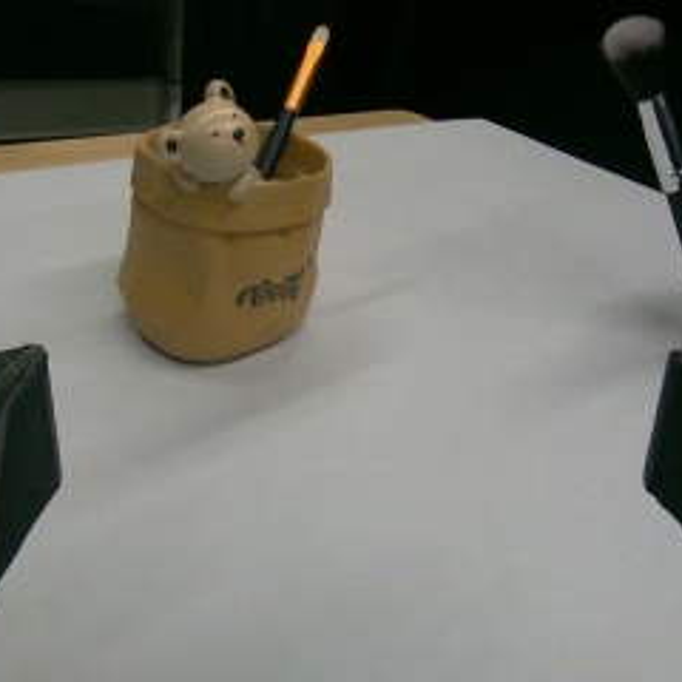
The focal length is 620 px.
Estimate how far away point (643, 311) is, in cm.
35.1
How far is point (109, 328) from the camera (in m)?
0.265
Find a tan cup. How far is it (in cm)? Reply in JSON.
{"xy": [220, 268], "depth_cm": 22.7}
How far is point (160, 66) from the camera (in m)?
1.712
